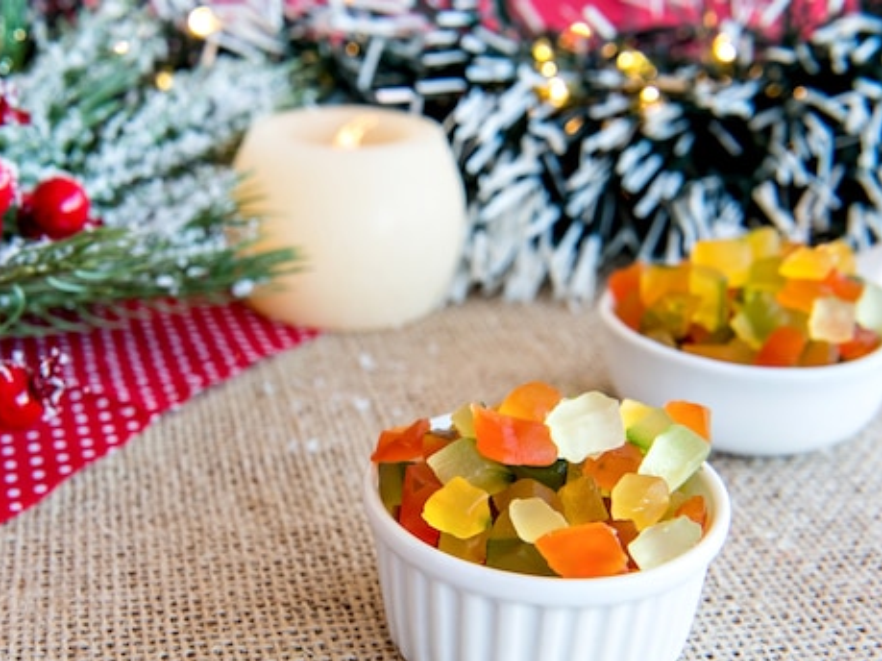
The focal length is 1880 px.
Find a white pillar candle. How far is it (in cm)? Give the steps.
Location: (354, 214)
Edge pixels: (294, 110), (412, 319)
Size in pixels = √((412 - 294)² + (319 - 110)²) = 240 px
Real size ≈ 7.5 cm
Depth = focal length × real size / size in pixels = 1880 × 7.5 / 240 = 58.8 cm
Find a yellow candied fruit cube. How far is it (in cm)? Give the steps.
Location: (458, 508)
Edge pixels: (423, 506), (489, 512)
Size in pixels = √((489 - 423)² + (512 - 506)²) = 66 px
Real size ≈ 1.3 cm
Depth = focal length × real size / size in pixels = 1880 × 1.3 / 66 = 37.0 cm
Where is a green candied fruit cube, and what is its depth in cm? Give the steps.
Location: (469, 465)
Edge pixels: (431, 454), (510, 481)
Size in pixels = √((510 - 431)² + (481 - 454)²) = 83 px
Real size ≈ 1.8 cm
Depth = focal length × real size / size in pixels = 1880 × 1.8 / 83 = 40.8 cm
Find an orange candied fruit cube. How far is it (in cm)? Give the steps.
Location: (585, 550)
Edge pixels: (537, 546), (627, 554)
Size in pixels = √((627 - 537)² + (554 - 546)²) = 90 px
Real size ≈ 1.8 cm
Depth = focal length × real size / size in pixels = 1880 × 1.8 / 90 = 37.6 cm
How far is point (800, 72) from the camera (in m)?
0.60
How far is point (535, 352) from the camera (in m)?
0.58
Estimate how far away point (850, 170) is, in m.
0.60
